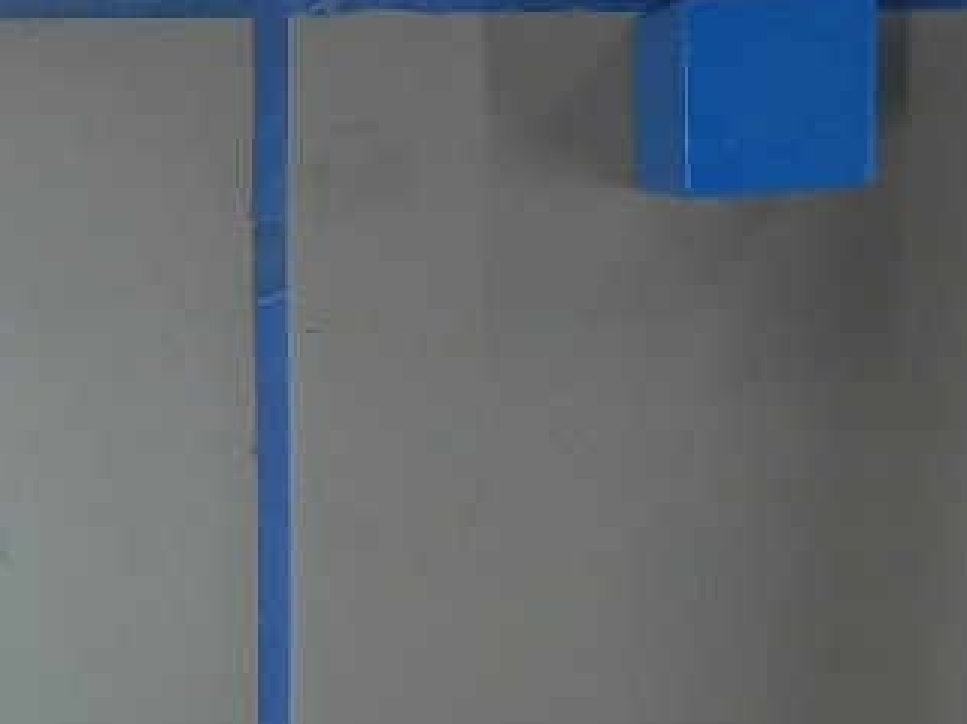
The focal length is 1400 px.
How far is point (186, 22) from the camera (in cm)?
39.6
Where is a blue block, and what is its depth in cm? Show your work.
Pixel: (756, 86)
Edges: (632, 90), (877, 90)
Size in the image = 877 - 632 = 245 px
True size ≈ 6.6 cm
Depth = focal length · true size / size in the image = 1400 · 6.6 / 245 = 37.7 cm
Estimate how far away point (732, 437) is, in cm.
42.4
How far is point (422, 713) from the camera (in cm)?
44.1
